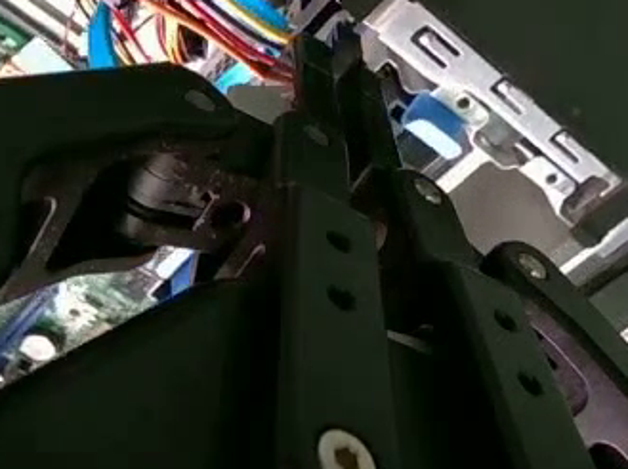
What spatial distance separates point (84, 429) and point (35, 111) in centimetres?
4.2

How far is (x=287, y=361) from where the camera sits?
0.241 feet

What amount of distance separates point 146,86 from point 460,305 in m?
0.05

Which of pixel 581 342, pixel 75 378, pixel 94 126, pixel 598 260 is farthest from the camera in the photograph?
pixel 598 260

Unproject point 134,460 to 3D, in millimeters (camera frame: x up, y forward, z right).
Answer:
(-19, 66, -15)

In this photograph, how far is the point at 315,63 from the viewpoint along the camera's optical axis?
5.83 inches

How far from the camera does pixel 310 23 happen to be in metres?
0.26

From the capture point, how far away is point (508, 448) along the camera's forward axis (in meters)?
0.08

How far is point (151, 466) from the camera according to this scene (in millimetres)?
66

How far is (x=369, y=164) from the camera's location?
0.436 ft

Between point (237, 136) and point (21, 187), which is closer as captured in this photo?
point (21, 187)

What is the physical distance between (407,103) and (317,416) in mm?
139

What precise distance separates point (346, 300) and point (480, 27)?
0.10 m

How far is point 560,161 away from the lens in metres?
0.19

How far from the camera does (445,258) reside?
11.3 centimetres

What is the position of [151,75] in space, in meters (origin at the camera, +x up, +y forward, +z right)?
(0.024, 0.109, -0.024)

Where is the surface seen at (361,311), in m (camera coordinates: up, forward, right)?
(-0.008, 0.085, 0.005)

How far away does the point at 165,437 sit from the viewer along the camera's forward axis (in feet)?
0.23

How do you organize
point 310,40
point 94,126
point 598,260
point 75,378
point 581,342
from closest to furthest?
1. point 75,378
2. point 94,126
3. point 581,342
4. point 310,40
5. point 598,260

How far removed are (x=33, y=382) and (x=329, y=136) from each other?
0.07m

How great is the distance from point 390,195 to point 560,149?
82 mm

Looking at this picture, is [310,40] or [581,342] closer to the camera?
[581,342]

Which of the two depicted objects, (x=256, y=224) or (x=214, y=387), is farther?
(x=256, y=224)
